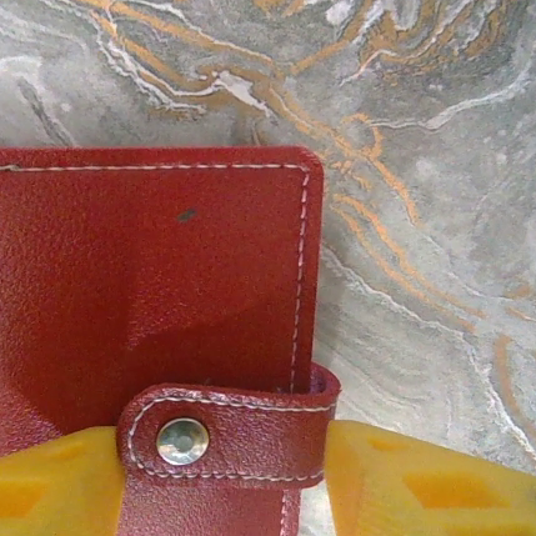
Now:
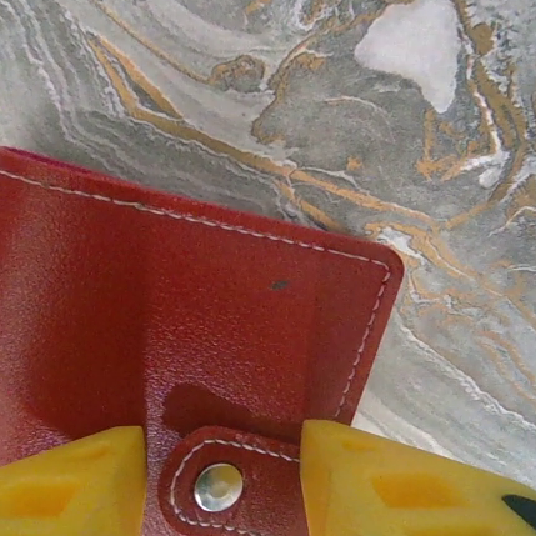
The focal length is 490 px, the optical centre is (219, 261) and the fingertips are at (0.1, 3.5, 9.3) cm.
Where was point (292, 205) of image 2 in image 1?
[116, 44]
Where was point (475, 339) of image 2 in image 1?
[333, 206]
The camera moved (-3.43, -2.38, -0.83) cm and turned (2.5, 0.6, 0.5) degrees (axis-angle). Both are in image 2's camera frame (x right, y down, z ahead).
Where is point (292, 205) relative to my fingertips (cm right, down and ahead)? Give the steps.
In image 1: (116, 44)
Lens distortion: small
Corrected for the turn = (116, 44) rotated by (-2.5, -0.6, -0.5) degrees = (111, 70)
Disparity in x = 111 − 292 = -181 px
Pixels from centre = 111 − 219 = -108 px
Depth = (focal length × move right − pixels from centre × move ahead) / disparity = (490 × (-3.43) − (-108) × (-0.83)) / (-181) = (-1680.7 − 89.64) / (-181) = -1770.34 / (-181) = 9.8 cm
Right of the camera = (x − centre x) × depth / focal length = (292 − 219) × 9.8 / 490 = 1.5 cm
Down from the camera = (y − centre y) × depth / focal length = (205 − 261) × 9.8 / 490 = -1.1 cm
From the fingertips = (right, down, depth) − fingertips = (1.5, -1.1, 9.8) − (0.1, 3.5, 9.3) = (1.4, -4.6, 0.5) cm
Between the fingers? no
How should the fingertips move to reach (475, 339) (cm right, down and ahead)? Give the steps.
In image 1: (333, 206)
Lens distortion: small
Corrected for the turn = (333, 206) rotated by (-2.5, -0.6, -0.5) degrees = (327, 227)
Disparity in x = 327 − 475 = -148 px
Pixels from centre = 327 − 219 = 108 px
Depth = (focal length × move right − pixels from centre × move ahead) / disparity = (490 × (-3.43) − 108 × (-0.83)) / (-148) = (-1680.7 − (-89.64)) / (-148) = -1591.06 / (-148) = 10.8 cm
Right of the camera = (x − centre x) × depth / focal length = (475 − 219) × 10.8 / 490 = 5.6 cm
Down from the camera = (y − centre y) × depth / focal length = (339 − 261) × 10.8 / 490 = 1.7 cm
From the fingertips = (right, down, depth) − fingertips = (5.6, 1.7, 10.8) − (0.1, 3.5, 9.3) = (5.5, -1.8, 1.5) cm
Between the fingers? no
